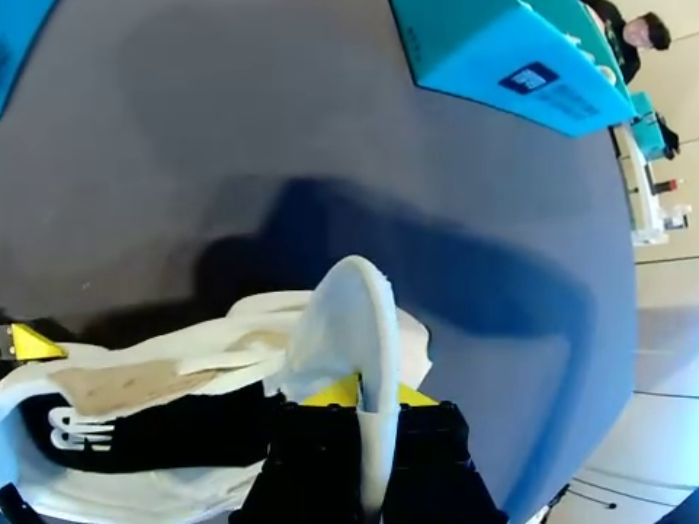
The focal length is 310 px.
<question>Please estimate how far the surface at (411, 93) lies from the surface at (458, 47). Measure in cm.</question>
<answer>6.9 centimetres</answer>
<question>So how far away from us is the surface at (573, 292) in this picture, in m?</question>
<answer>0.351 metres</answer>
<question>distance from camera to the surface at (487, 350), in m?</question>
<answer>0.270 metres</answer>
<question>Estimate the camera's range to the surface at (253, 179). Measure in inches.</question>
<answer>7.8 inches</answer>
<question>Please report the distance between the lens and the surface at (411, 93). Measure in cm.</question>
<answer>25.7 centimetres</answer>
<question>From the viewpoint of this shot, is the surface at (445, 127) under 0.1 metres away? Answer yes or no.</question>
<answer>no</answer>
